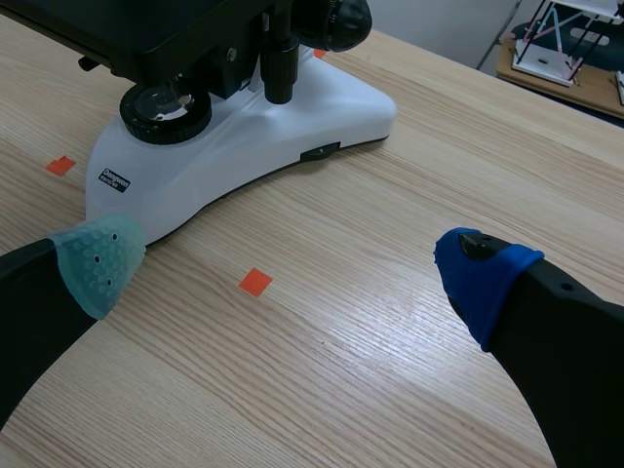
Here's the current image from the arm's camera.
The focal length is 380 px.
Determine whether point x=296, y=110 is located at a distance greater than 14 cm from the camera.
Answer:
Yes
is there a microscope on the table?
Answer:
yes, there is
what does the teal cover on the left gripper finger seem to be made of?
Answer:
rubber or silicone
Depth of point x=110, y=276 from the viewer in centimetres? Digits only.
Answer:
10.1
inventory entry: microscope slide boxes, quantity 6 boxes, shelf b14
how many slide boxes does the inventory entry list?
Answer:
the entry lists 6 boxes.
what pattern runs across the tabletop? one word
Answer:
woodgrain
